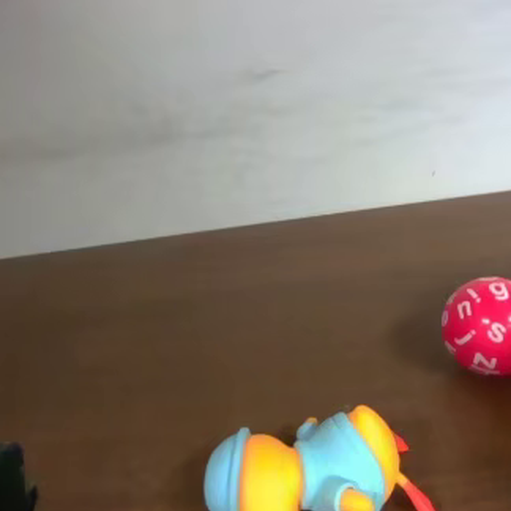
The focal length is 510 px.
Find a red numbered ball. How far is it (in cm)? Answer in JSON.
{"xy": [492, 314], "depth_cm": 31.9}
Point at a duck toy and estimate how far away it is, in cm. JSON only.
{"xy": [331, 475], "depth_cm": 24.9}
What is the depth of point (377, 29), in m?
0.532
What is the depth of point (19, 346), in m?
0.475
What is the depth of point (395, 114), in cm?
57.3
